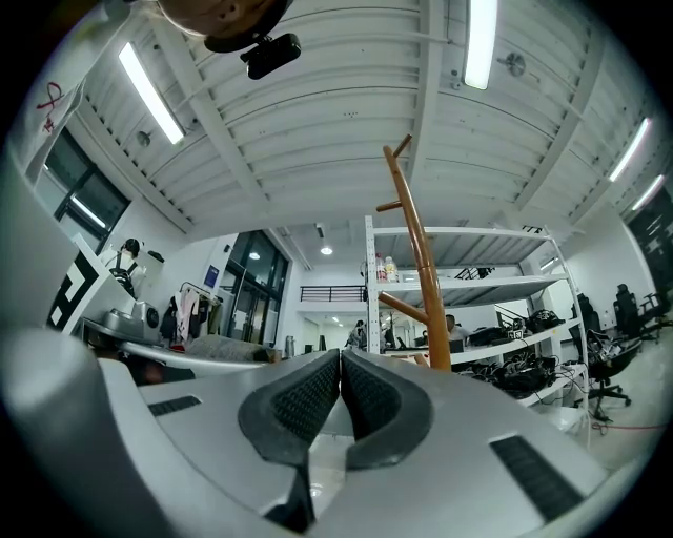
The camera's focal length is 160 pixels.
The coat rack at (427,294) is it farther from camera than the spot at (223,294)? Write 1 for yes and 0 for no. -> 0
